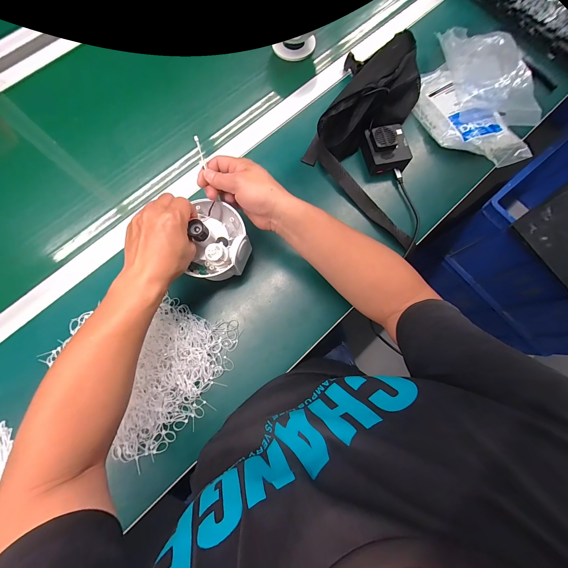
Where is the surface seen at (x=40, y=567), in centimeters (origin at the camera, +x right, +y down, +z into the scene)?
(-17.7, 20.6, 19.0)

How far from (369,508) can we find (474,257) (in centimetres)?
86.8

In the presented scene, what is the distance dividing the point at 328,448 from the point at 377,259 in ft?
0.749

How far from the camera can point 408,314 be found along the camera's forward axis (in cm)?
31.3

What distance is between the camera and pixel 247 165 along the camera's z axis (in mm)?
346

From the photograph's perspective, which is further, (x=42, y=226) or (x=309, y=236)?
(x=42, y=226)

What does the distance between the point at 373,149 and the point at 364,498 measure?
19.51 inches

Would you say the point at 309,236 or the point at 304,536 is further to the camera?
the point at 309,236

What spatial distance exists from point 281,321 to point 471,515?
12.43 inches

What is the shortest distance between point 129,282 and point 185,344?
0.447ft

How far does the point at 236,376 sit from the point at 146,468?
0.179 metres

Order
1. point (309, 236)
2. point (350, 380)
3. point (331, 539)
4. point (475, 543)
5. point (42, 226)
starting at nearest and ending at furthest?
1. point (475, 543)
2. point (331, 539)
3. point (350, 380)
4. point (309, 236)
5. point (42, 226)

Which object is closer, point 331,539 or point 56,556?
point 331,539

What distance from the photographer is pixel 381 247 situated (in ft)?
1.142

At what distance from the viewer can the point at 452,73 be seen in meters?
0.511

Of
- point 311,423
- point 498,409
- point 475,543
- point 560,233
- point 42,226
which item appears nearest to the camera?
point 475,543

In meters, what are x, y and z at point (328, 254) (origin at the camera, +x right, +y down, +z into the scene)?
(0.061, -0.040, 0.356)

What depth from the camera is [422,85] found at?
1.696ft

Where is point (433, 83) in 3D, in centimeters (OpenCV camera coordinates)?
(29.5, -39.7, 51.5)

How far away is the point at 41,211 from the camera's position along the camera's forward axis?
73.1 cm

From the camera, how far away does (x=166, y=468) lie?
382mm

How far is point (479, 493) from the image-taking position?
154 millimetres

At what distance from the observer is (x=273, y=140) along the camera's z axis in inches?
20.04
